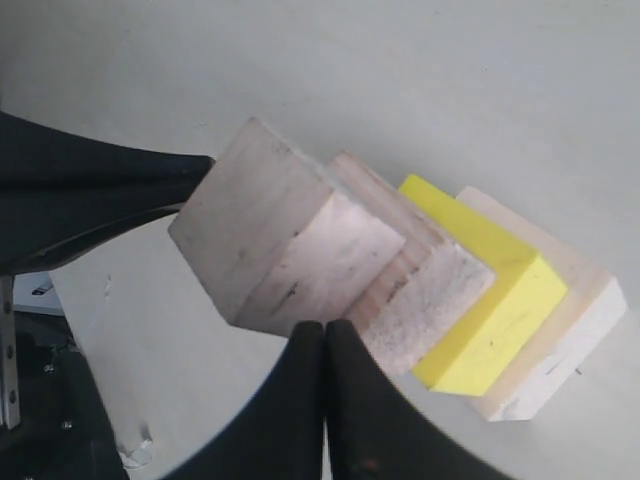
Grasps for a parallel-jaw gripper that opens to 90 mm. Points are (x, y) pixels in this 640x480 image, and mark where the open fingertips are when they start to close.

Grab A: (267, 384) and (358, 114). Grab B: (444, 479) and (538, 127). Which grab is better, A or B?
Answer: A

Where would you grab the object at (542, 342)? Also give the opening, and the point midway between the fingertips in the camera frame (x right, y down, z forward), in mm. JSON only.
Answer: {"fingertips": [[265, 359], [378, 151]], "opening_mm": 66, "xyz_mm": [1, 10, 138]}

